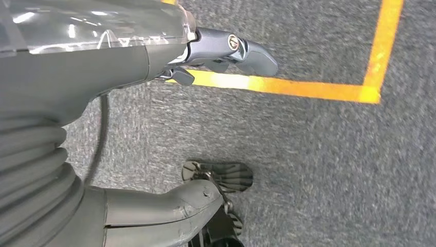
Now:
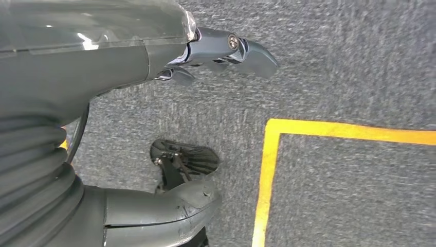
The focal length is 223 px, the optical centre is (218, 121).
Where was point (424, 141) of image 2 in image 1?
out of view
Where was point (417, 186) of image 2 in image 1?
out of view
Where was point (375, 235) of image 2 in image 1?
out of view
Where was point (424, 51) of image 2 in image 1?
out of view
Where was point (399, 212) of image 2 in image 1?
out of view
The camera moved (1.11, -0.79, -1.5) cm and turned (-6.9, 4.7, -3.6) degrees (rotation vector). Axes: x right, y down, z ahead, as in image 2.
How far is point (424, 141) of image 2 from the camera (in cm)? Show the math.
Same point in image 1: out of view, so can't triangulate
Estimated depth ~ 39.3 cm
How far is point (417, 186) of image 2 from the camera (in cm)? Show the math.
Same point in image 1: out of view, so can't triangulate
Estimated depth ~ 42.0 cm
